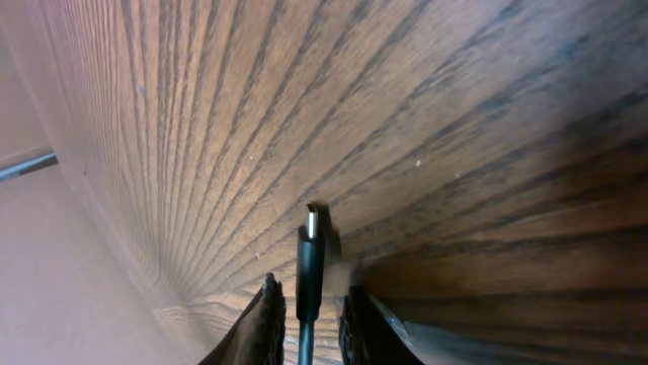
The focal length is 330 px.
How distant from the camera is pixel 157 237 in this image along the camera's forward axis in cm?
26.9

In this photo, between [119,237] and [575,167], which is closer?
[575,167]

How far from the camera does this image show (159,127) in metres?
0.15

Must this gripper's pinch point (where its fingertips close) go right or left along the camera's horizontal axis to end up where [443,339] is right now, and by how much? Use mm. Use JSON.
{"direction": "right", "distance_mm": 30}

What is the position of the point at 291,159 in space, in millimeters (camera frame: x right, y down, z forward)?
(-8, -6, 90)

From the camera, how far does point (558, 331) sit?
57mm

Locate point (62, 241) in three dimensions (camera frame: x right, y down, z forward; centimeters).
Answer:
(-62.1, 14.6, 78.0)

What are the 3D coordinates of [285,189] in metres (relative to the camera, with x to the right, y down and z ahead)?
(-0.011, 0.002, 0.098)

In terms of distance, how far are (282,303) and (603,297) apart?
6.3 cm

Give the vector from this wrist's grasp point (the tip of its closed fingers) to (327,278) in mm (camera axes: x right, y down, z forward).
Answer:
(2, -4, 10)

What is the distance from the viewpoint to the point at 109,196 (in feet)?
1.18

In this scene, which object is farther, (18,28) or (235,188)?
(18,28)

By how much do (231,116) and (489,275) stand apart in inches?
3.18

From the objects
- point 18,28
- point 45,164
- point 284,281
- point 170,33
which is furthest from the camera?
point 45,164

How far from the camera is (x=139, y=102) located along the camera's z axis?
0.506ft

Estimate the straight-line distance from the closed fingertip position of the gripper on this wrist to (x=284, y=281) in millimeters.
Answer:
38

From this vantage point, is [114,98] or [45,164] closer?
[114,98]

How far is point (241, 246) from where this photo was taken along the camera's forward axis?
0.473ft

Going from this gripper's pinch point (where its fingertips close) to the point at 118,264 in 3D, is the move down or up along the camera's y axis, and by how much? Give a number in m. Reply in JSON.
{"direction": "down", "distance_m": 0.170}

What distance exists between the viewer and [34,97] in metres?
0.44

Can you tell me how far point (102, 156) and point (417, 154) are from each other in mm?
306

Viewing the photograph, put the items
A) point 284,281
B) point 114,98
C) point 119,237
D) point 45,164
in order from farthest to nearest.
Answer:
point 45,164 → point 119,237 → point 114,98 → point 284,281

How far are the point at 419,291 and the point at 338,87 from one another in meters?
0.05

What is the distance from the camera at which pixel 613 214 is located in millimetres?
44

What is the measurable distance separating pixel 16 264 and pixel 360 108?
3.188ft

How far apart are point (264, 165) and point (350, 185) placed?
34 mm

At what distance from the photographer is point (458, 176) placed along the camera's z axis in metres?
0.06
